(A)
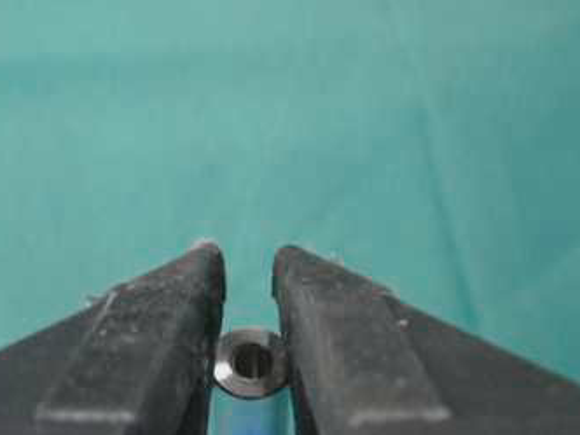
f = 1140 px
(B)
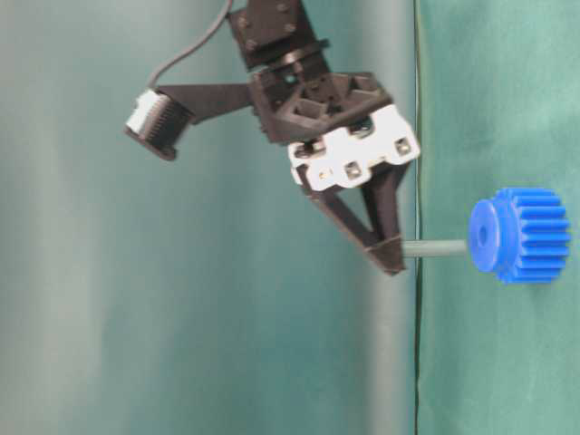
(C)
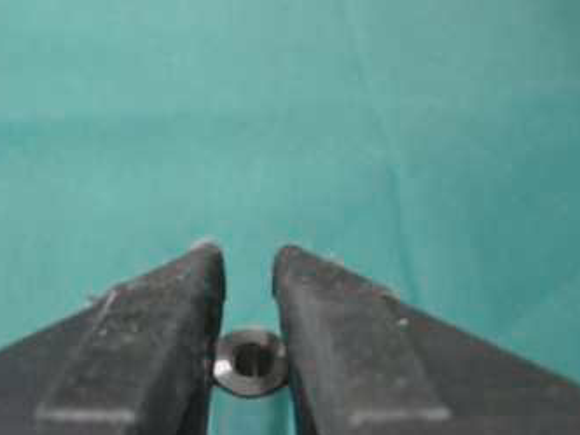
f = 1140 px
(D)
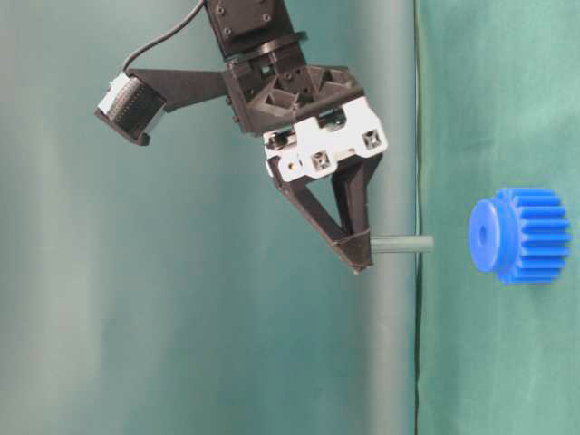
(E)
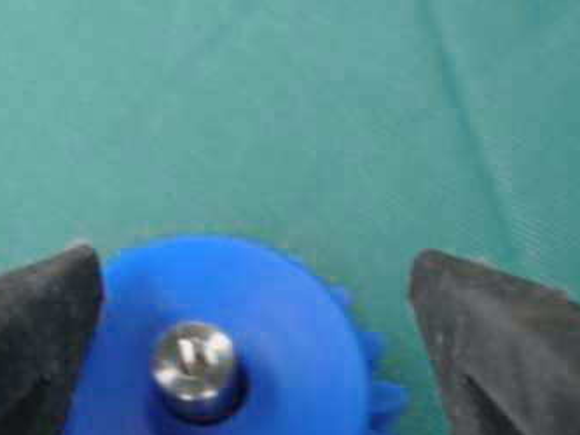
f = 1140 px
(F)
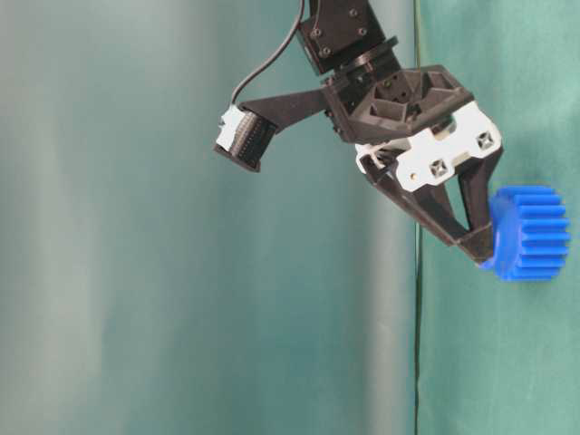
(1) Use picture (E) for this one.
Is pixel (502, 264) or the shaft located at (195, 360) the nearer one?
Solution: Pretty sure it's the shaft located at (195, 360).
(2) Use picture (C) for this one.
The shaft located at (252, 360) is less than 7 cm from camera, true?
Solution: no
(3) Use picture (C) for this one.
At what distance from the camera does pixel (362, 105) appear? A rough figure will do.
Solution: The depth is 38 cm.
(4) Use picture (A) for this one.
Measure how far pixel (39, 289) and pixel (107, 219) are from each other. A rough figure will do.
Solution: Around 3 cm, point to point.
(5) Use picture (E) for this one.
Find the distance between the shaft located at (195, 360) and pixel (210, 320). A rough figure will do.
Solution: About 1 cm.
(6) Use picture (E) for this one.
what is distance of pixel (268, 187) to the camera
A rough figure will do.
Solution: Roughly 24 cm.
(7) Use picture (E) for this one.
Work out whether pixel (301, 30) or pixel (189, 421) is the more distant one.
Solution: That would be pixel (301, 30).
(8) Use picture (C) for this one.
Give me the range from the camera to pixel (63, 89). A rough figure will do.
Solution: Pixel (63, 89) sits about 37 cm away.
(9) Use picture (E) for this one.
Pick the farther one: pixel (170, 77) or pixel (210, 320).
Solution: Pixel (170, 77) is the farther one.
